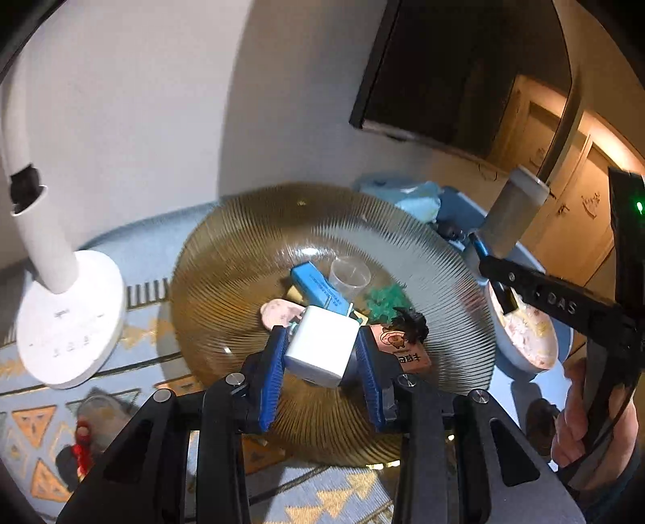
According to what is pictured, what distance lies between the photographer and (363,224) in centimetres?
28.5

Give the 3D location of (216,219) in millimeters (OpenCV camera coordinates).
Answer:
(-87, -42, 194)

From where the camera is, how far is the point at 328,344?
0.349ft

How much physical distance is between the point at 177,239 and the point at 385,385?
26.6 cm

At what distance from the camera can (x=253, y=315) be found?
0.210m

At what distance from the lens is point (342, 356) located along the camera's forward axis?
0.105 m

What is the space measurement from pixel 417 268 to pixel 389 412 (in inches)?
8.86

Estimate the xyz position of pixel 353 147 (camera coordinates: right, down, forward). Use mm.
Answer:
(49, -177, 328)

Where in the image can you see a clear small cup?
[350,276]

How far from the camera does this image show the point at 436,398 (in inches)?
2.57

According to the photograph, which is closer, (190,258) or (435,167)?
(190,258)

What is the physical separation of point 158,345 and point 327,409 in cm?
14.8

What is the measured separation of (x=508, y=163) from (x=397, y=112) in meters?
0.408

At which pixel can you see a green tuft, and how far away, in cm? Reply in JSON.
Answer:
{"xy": [383, 300], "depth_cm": 23.7}

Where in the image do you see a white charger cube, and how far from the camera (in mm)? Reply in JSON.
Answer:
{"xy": [321, 349], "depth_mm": 104}

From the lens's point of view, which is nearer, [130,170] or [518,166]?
[130,170]

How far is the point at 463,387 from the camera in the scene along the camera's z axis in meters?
0.154

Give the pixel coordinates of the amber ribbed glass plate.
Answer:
[242, 250]

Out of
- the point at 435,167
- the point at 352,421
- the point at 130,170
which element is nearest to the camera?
the point at 352,421

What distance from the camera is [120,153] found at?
0.555ft

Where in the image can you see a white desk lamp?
(65, 315)

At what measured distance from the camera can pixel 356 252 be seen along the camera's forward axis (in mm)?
289

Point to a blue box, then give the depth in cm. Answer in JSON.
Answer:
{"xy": [319, 288], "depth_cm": 22.5}
